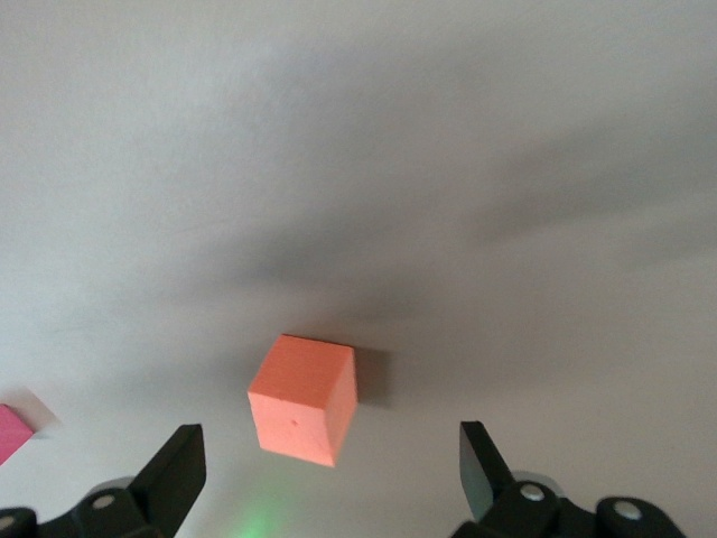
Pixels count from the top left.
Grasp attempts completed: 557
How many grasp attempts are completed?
557 grasp attempts have been completed.
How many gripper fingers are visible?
Two gripper fingers are visible.
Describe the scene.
A plain, pale surface holds an orange block near the middle and a pink object partly cut off at the left edge. Two black gripper fingers reach in from the bottom, with a faint green glow between them. Soft shadows fall across the surface.
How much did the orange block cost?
The photo can't show what the orange block cost.
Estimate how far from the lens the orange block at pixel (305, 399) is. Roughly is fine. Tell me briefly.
The camera is 291mm from the orange block at pixel (305, 399).
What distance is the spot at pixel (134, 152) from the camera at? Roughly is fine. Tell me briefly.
Looks like 297mm.
